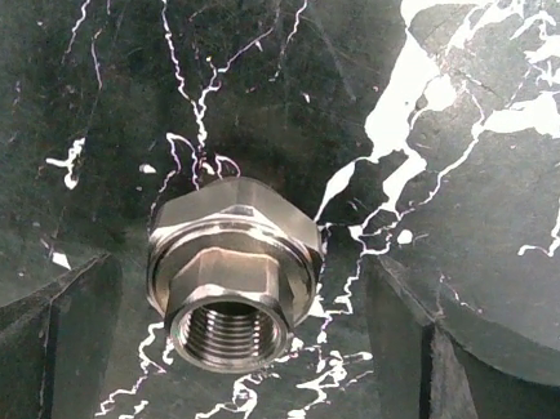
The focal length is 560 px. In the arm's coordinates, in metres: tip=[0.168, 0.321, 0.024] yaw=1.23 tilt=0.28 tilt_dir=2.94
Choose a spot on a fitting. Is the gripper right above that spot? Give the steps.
Fitting: at (235, 241)
Where the gripper would land: (239, 267)
Error right in the picture ≈ 0.002 m
Error up in the picture ≈ 0.025 m
Picture right, in the arm's axes = (cos(yaw), sin(yaw)) = (cos(1.23), sin(1.23)) = (0.334, 0.942)
Picture up, in the arm's axes = (-sin(yaw), cos(yaw)) = (-0.942, 0.334)
Move = error right × picture right + error up × picture up = 0.002 × (0.334, 0.942) + 0.025 × (-0.942, 0.334) = (-0.023, 0.010) m
Goal = tip + move = (0.168, 0.321) + (-0.023, 0.010) = (0.145, 0.331) m
Length of the move = √((-0.023)² + 0.010²) = 0.025 m
Lined up (within 0.02 m)? 0.025 ≥ 0.02, so no
